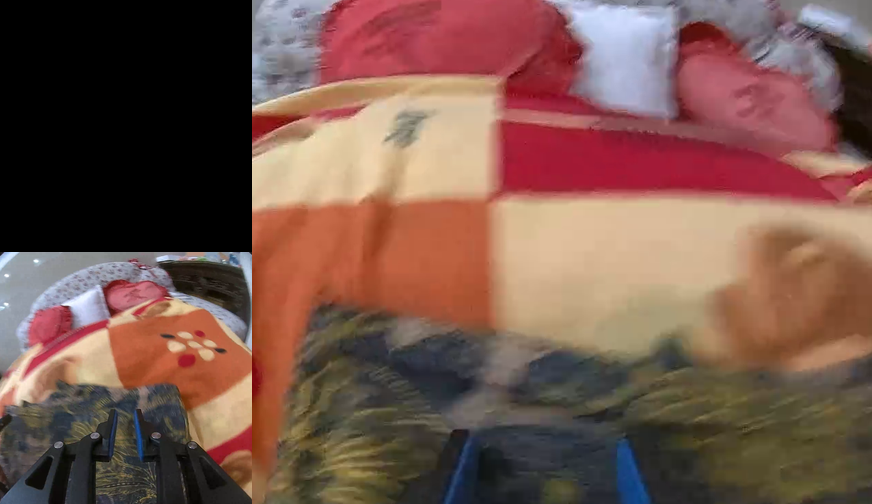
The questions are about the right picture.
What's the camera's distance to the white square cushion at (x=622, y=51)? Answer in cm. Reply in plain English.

Along the camera's viewing axis, the white square cushion at (x=622, y=51) is 62.7 centimetres out.

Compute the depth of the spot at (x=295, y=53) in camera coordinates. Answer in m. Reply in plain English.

Measured from the camera, the spot at (x=295, y=53) is 0.588 metres away.

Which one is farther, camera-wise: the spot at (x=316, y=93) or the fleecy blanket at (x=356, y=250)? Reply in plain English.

Between the spot at (x=316, y=93) and the fleecy blanket at (x=356, y=250), the more distant from the lens is the spot at (x=316, y=93).

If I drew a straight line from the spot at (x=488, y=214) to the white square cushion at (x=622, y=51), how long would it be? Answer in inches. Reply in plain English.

The spot at (x=488, y=214) and the white square cushion at (x=622, y=51) sit about 22.0 inches from each other.

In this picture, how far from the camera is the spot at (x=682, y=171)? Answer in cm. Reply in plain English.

The estimated depth of the spot at (x=682, y=171) from the camera is 24.4 centimetres.

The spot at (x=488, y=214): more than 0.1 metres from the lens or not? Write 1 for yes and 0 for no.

1

